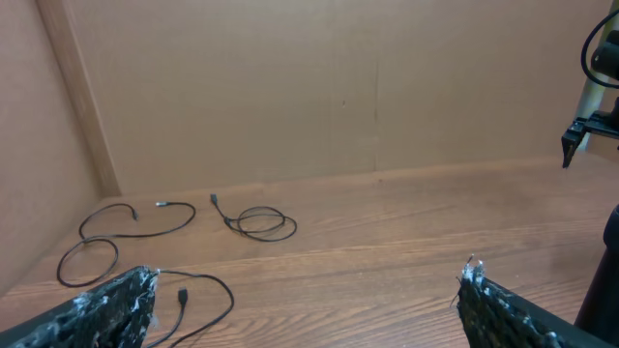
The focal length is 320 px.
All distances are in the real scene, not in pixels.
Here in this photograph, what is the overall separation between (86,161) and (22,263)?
0.336m

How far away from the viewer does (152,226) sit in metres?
0.809

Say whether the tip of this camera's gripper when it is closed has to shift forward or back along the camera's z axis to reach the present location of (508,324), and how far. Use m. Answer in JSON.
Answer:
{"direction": "back", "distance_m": 0.022}

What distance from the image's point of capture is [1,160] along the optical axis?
0.646 m

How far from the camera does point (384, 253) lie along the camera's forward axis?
2.173 ft

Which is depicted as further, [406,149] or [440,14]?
[406,149]

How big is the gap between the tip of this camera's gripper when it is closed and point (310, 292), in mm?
514

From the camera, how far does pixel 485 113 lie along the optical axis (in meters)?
1.004

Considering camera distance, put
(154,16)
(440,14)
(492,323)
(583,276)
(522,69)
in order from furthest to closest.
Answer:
(522,69) → (440,14) → (154,16) → (583,276) → (492,323)

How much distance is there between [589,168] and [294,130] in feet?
3.026

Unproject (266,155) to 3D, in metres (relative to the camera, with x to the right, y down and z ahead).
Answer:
(-0.139, -0.061, 0.982)

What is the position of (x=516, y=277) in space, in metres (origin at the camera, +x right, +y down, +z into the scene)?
(0.381, 0.191, 0.576)

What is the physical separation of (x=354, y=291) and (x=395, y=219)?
259mm

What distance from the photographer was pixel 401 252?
2.173ft

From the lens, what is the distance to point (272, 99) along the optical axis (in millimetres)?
917

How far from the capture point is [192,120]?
0.916 m

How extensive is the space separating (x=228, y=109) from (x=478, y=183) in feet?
2.506

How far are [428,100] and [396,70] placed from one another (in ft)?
0.477

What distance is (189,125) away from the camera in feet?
3.019

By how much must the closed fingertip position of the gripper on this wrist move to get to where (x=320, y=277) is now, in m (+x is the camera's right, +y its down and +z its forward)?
(0.020, 0.166, 0.512)

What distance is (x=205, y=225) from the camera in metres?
0.799

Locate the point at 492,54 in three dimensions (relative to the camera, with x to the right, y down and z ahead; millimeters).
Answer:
(542, -358, 927)

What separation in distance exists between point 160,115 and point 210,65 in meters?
0.209

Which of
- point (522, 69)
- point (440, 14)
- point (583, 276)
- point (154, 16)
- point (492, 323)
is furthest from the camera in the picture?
point (522, 69)

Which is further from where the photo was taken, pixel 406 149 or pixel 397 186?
pixel 406 149

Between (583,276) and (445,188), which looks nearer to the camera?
(583,276)

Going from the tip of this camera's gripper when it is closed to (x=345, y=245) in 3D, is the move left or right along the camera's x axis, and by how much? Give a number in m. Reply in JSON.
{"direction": "right", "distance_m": 0.078}
